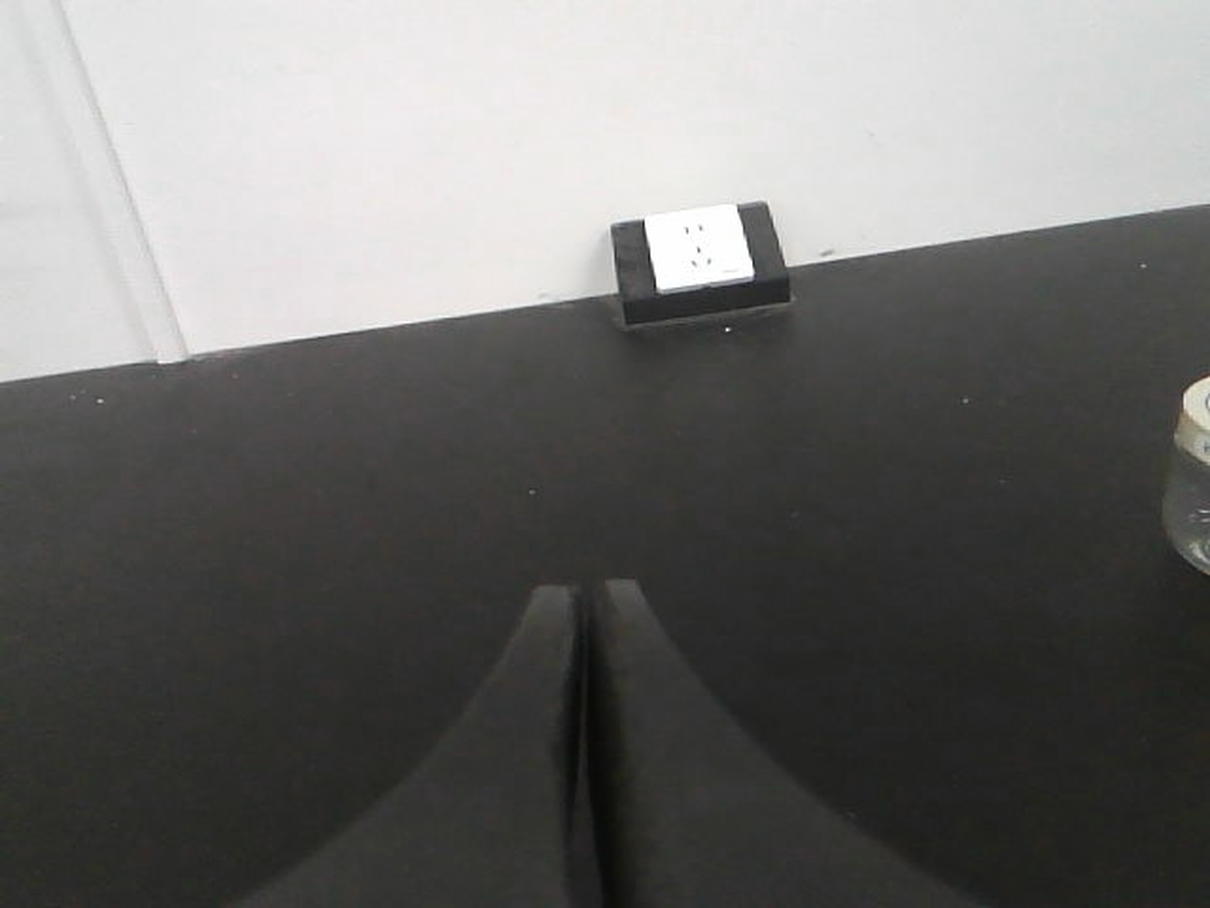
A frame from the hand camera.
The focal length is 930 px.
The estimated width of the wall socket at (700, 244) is 3.4in.
